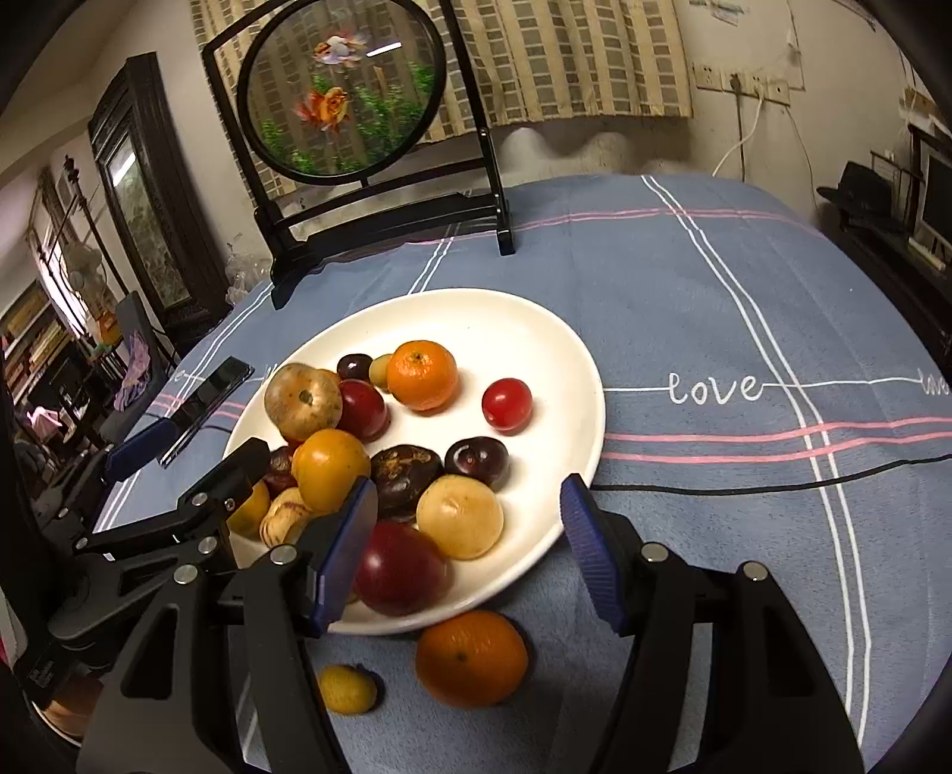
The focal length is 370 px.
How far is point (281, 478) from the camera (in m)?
0.201
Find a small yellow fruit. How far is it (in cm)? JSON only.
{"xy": [348, 689], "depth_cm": 11.1}
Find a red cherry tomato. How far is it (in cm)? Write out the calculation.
Position in the image: (506, 403)
Edges: (507, 378), (507, 435)
Apparent size = 435 - 378 = 57 px
Real size ~ 3.2 cm
Depth = focal length * real size / apparent size = 370 * 3.2 / 57 = 20.8 cm
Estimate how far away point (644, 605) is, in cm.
6.2
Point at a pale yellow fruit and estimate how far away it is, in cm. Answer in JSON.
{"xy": [458, 517], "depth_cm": 14.6}
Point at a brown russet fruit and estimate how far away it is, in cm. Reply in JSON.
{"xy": [302, 401], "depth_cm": 18.4}
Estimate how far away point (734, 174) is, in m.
0.719
